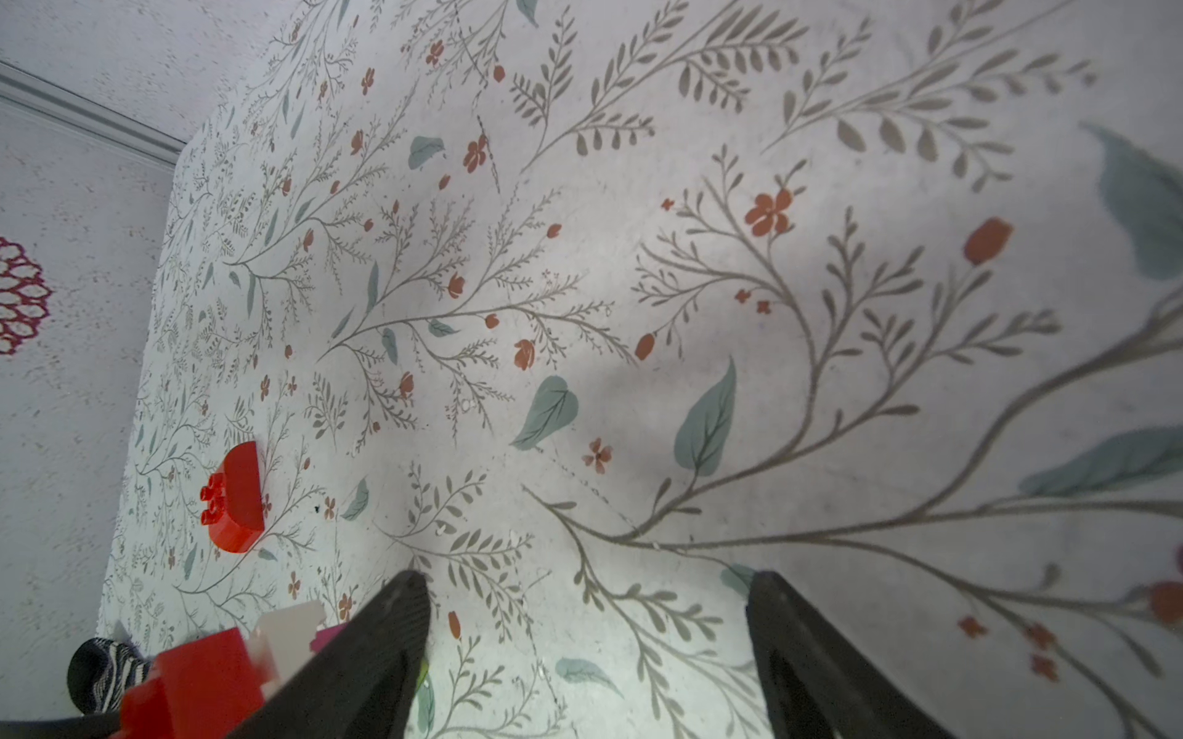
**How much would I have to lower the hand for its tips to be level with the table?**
36 mm

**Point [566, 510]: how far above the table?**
0 mm

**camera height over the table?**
122 mm

